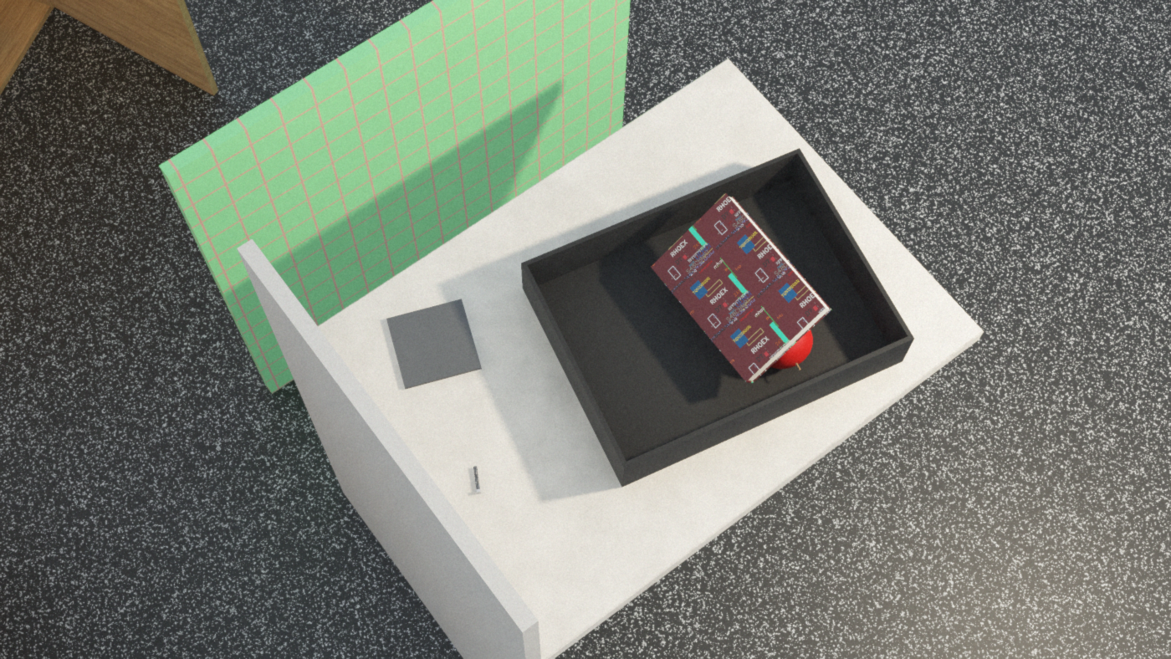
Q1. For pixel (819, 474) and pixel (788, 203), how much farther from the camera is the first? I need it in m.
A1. 0.51

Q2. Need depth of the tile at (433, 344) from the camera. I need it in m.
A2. 1.97

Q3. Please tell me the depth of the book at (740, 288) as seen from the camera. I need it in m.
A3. 1.91

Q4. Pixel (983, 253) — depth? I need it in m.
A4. 2.74

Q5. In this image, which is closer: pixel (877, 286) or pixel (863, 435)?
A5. pixel (877, 286)

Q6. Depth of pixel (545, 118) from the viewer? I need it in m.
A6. 2.47

